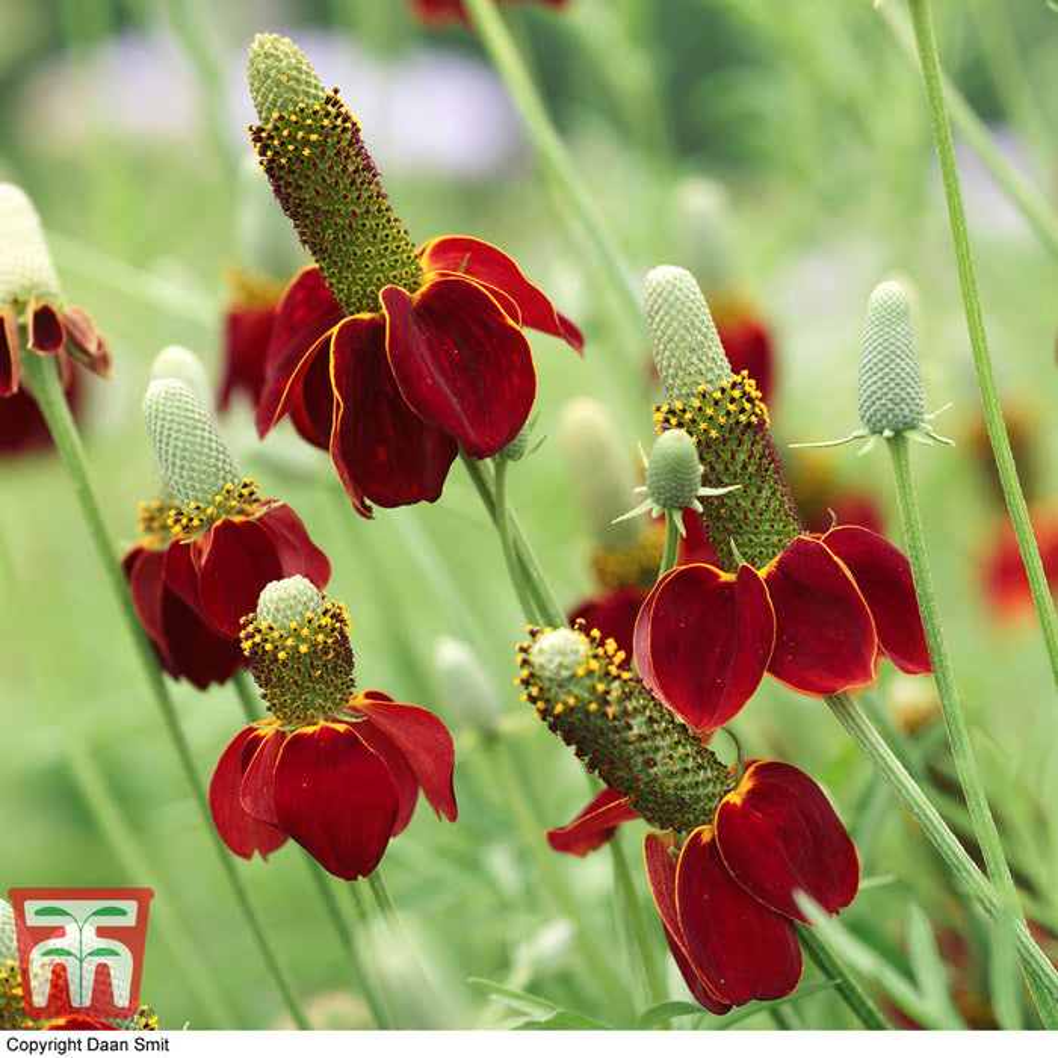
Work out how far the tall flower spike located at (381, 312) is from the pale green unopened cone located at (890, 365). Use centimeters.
Approximately 5.4 cm.
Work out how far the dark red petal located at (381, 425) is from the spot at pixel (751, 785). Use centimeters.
Approximately 5.4 cm.
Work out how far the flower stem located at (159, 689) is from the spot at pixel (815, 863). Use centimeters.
Approximately 7.8 cm.
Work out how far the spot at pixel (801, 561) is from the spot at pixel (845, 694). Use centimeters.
Approximately 1.4 cm.
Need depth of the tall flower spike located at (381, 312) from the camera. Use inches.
Approximately 8.6 in.
